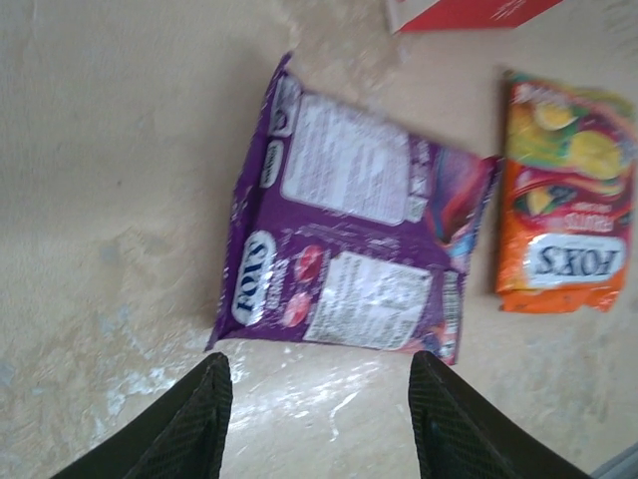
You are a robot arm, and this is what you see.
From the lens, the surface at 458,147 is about 25.3 cm away.
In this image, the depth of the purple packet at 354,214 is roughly 18.6 cm.
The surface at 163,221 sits 18.2 cm from the camera.
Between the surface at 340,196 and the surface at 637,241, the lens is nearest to the surface at 340,196.
